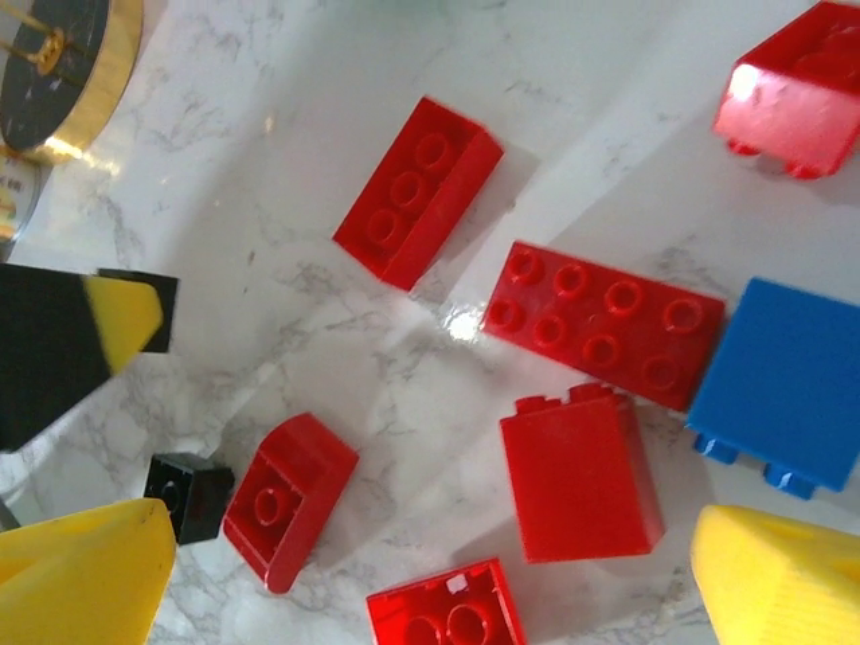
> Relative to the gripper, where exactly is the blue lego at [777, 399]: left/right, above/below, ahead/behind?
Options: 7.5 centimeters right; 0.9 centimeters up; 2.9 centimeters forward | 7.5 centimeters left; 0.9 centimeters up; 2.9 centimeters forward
7.5 centimeters right; 0.9 centimeters up; 2.9 centimeters forward
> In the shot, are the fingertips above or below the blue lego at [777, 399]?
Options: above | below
below
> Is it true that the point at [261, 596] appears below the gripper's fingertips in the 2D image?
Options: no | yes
yes
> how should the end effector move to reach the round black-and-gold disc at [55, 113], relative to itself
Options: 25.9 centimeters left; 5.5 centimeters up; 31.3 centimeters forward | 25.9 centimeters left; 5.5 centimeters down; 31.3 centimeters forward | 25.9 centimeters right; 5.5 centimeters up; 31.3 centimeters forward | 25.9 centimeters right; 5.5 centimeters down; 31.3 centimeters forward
25.9 centimeters left; 5.5 centimeters up; 31.3 centimeters forward
